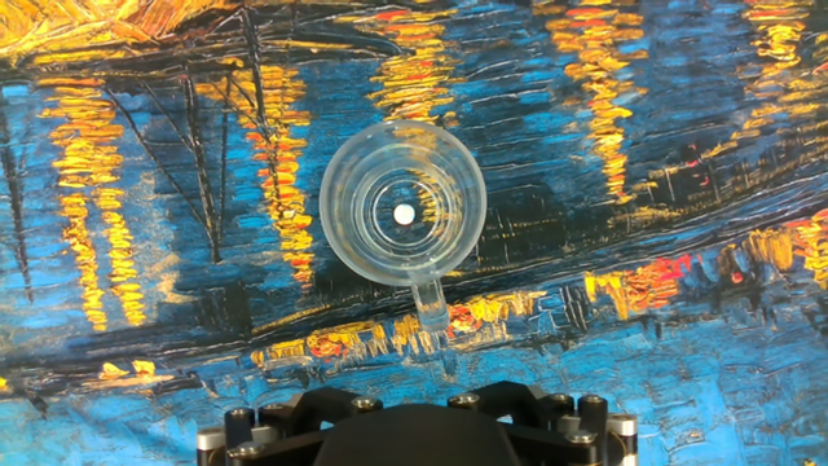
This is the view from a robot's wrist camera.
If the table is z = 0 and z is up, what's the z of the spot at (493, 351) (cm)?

0

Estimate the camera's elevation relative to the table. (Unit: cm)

45

